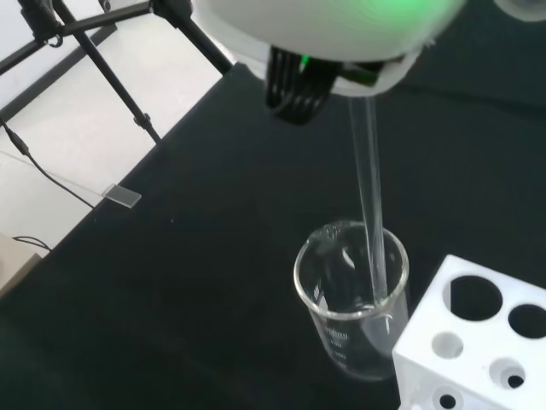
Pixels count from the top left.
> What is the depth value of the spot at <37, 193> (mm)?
1785 mm
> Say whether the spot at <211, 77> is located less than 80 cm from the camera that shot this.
no
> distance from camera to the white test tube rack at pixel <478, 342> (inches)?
10.6 in
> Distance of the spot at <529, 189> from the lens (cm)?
43.0 cm
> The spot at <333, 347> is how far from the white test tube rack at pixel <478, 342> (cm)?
9.6 cm
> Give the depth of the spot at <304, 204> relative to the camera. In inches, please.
18.9 in
